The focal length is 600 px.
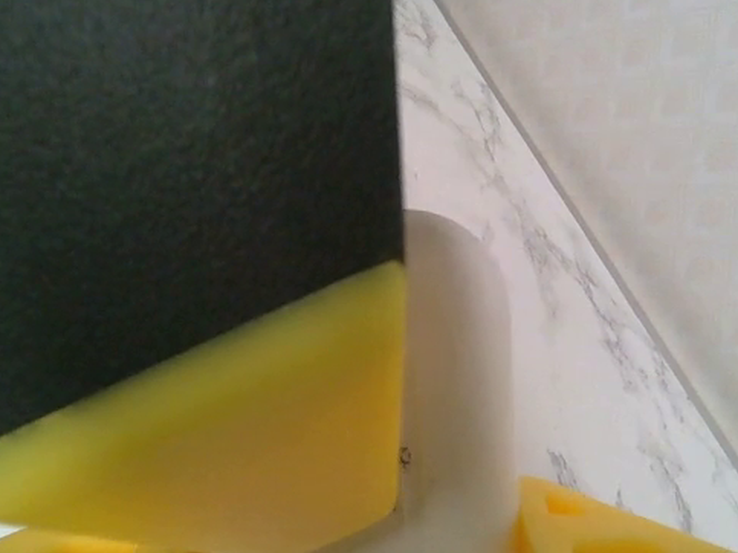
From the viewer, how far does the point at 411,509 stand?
7.0 centimetres

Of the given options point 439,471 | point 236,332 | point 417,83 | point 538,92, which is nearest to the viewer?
point 236,332

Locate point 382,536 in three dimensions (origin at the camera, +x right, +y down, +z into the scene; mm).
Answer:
(2, 30, 69)

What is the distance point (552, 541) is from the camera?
0.229ft

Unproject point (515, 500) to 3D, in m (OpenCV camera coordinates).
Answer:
(0.019, 0.030, 0.079)

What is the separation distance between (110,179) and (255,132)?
0.034ft

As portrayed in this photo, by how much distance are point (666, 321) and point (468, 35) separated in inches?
15.86

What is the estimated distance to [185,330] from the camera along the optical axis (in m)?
0.043

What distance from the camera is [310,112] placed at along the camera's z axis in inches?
1.62

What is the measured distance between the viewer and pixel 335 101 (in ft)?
0.136

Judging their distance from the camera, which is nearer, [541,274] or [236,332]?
[236,332]

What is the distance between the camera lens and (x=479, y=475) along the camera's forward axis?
7.2 centimetres

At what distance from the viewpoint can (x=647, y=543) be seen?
7.0 cm

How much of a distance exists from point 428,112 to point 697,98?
9.09 inches

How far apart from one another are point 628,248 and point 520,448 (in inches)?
10.70

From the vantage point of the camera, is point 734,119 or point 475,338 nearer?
point 475,338

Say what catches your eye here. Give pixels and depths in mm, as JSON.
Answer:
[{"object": "case", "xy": [463, 365], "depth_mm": 72}]

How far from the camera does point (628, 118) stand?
56.0cm
